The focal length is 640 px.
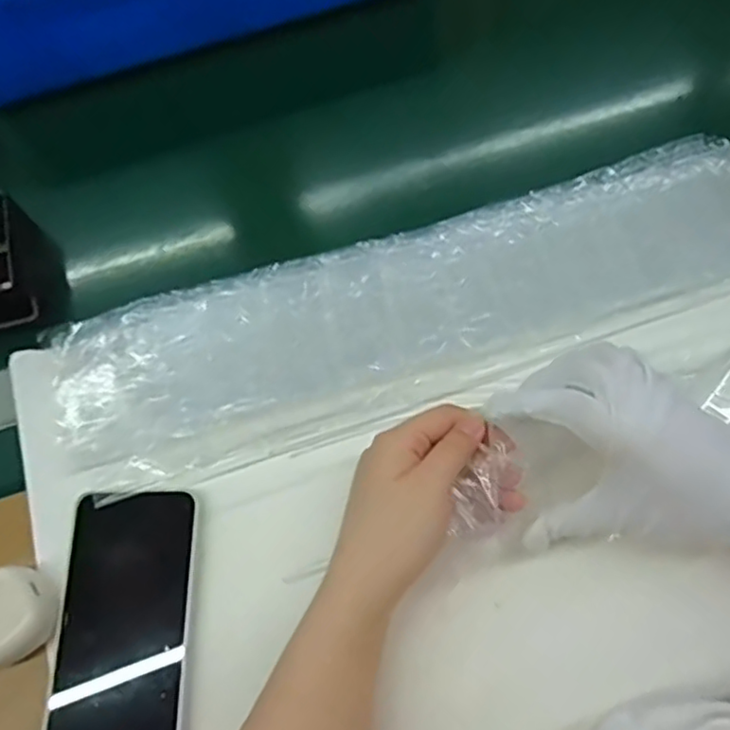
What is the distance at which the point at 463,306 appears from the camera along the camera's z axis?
42.6cm

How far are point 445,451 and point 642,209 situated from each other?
0.770 feet

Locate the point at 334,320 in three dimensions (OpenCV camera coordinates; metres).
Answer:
(-0.019, -0.028, 0.424)

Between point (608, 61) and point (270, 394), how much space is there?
646 millimetres

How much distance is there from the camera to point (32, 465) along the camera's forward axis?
41.9cm

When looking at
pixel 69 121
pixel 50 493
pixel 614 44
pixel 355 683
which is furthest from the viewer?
pixel 614 44

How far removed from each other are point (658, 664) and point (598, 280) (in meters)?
0.250

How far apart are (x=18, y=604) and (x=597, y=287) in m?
0.403

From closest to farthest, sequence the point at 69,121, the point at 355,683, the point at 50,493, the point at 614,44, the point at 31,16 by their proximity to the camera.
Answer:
the point at 355,683 < the point at 50,493 < the point at 31,16 < the point at 69,121 < the point at 614,44

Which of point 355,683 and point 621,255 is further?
point 621,255

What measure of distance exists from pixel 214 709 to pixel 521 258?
1.111 feet

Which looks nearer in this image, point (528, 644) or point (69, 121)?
point (528, 644)

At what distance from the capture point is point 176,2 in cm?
54.7

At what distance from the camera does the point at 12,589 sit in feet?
1.213

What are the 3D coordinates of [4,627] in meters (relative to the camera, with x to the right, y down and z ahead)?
(-0.197, 0.145, 0.361)

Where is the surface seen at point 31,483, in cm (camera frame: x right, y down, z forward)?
(-20.6, 7.5, 41.5)

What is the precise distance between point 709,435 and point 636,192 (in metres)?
0.194

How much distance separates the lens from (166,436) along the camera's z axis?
40.8cm

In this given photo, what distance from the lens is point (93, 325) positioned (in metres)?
0.453

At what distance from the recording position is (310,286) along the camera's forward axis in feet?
1.433

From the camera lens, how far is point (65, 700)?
36.0 centimetres

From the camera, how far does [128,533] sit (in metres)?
0.395

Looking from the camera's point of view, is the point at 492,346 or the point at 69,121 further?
the point at 69,121
